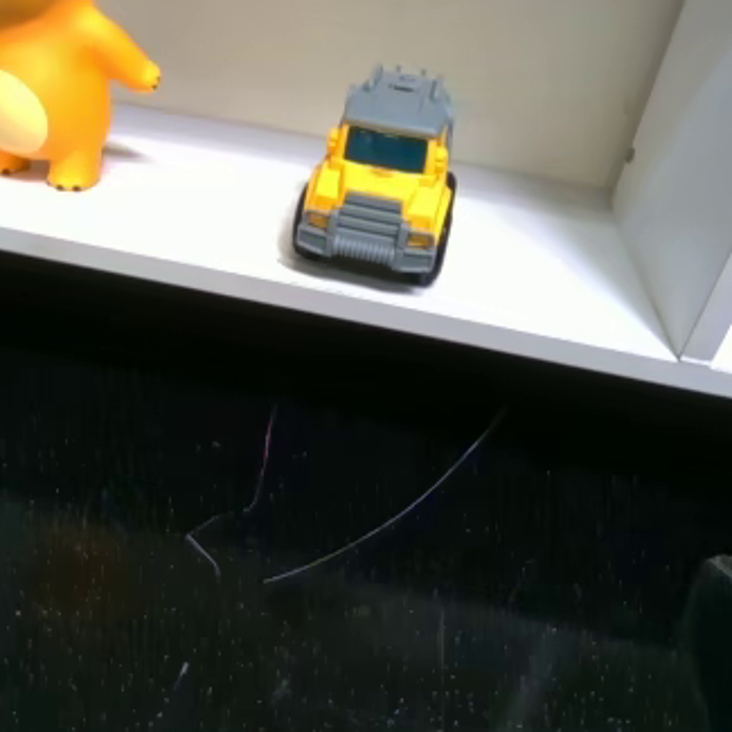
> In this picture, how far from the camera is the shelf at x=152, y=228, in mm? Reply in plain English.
The camera sees the shelf at x=152, y=228 at a depth of 322 millimeters.
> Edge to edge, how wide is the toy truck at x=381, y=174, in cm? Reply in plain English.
The real-world width of the toy truck at x=381, y=174 is close to 5 centimeters.
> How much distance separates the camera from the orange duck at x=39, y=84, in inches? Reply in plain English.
From the lens, the orange duck at x=39, y=84 is about 12 inches away.
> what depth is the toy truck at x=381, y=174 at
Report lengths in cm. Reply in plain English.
From the lens, the toy truck at x=381, y=174 is about 28 centimeters away.
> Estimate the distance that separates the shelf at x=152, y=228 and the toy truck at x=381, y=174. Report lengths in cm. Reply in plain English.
The 3D distance between the shelf at x=152, y=228 and the toy truck at x=381, y=174 comes to 10 centimeters.
